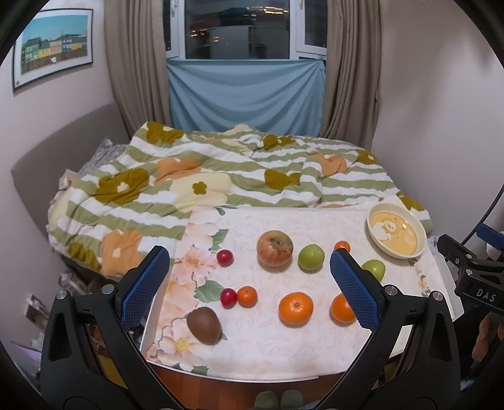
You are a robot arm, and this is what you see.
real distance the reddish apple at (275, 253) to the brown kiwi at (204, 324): 175 millimeters
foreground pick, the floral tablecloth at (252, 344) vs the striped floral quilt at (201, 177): the floral tablecloth
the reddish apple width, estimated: 70 millimeters
